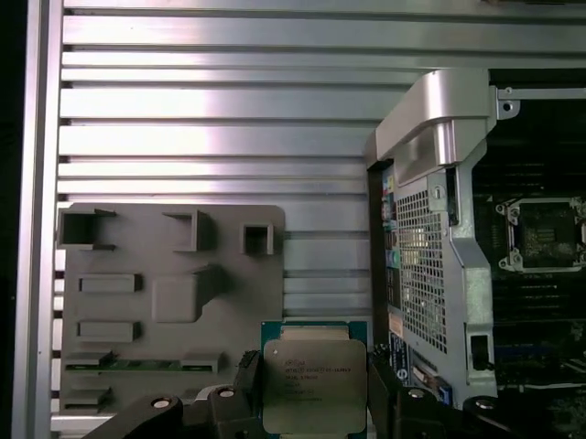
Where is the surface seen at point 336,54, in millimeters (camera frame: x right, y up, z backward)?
(48, 181, -384)

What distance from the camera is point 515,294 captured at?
14.20 inches

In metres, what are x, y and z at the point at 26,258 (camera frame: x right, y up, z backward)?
(-0.270, -0.034, -0.364)

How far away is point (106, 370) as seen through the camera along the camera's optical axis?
338mm

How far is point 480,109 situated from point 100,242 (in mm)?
350

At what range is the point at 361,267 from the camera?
1.228 feet

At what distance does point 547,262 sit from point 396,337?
0.173 meters

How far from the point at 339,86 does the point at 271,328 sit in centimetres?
29.9

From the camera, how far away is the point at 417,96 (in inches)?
8.97

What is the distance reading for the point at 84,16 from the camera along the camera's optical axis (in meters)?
0.380

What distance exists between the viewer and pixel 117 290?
35.0cm

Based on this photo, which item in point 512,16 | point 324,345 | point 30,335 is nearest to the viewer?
point 324,345

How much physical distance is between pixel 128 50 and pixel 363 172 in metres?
0.279

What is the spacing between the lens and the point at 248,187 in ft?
1.234

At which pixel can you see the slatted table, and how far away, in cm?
(210,119), 37.8 cm

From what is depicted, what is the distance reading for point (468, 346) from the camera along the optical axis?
0.680 ft

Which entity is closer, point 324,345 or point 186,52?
point 324,345

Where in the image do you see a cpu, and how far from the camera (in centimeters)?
[316, 402], 14.8 centimeters
